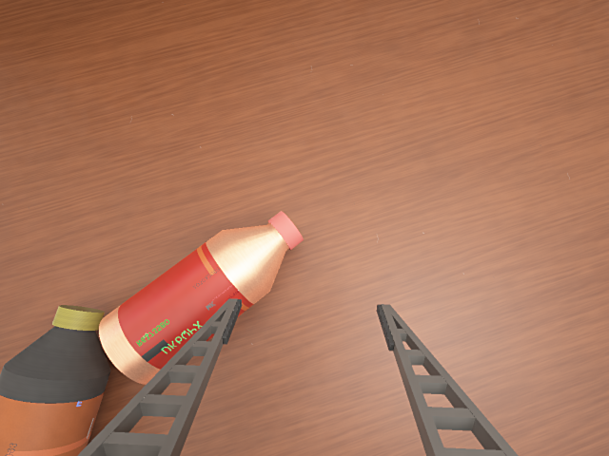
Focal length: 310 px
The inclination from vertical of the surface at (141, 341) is 76°.
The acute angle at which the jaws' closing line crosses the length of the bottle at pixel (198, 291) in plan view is 41°.
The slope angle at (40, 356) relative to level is 35°.
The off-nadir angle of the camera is 15°.
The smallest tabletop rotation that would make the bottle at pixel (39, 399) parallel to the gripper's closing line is 81°.
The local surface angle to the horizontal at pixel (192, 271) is 21°.
